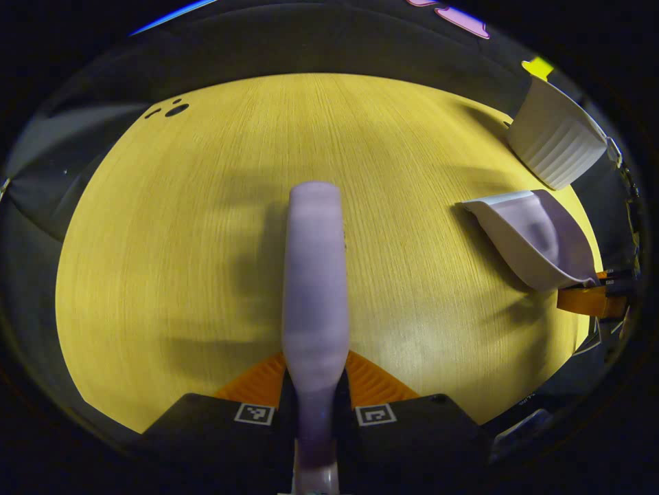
> What's the 3D distance the yellow table @ (182, 261) to the small broom @ (316, 276)?
About 14.2 centimetres
> In this image, is the yellow table @ (182, 261) over 9 centimetres away from the camera?
Yes
> whether the small broom @ (316, 276) is farther from the viewer than the surface at (456, 298)
No
> Find the distance between the surface at (298, 214) and the camera.
About 13.2 centimetres
